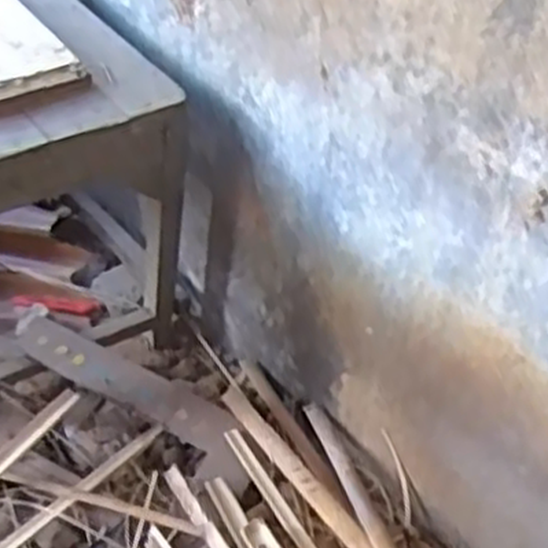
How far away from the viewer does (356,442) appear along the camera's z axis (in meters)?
1.199

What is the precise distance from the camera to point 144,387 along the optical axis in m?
1.248

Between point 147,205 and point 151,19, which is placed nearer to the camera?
point 151,19

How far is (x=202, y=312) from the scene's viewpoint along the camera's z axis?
1405 millimetres

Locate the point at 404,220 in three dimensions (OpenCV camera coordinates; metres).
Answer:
(0.135, -0.054, 0.961)

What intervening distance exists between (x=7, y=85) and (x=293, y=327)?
47.0 cm

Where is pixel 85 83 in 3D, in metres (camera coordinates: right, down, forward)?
(-0.217, -0.218, 1.058)

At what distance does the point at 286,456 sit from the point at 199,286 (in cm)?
33.2

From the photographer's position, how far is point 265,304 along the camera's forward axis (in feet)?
4.103

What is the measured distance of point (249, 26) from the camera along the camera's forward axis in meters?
1.024

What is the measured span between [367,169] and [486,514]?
424mm

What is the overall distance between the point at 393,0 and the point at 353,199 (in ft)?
0.745

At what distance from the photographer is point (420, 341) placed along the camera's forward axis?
1027mm

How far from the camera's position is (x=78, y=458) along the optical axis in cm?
120.6

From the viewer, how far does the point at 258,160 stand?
1127mm

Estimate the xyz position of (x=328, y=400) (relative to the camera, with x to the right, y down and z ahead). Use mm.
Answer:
(72, 169, 1213)

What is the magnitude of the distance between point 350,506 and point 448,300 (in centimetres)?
31.8

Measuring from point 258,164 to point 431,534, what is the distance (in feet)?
1.660

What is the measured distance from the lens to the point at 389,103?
3.002 ft
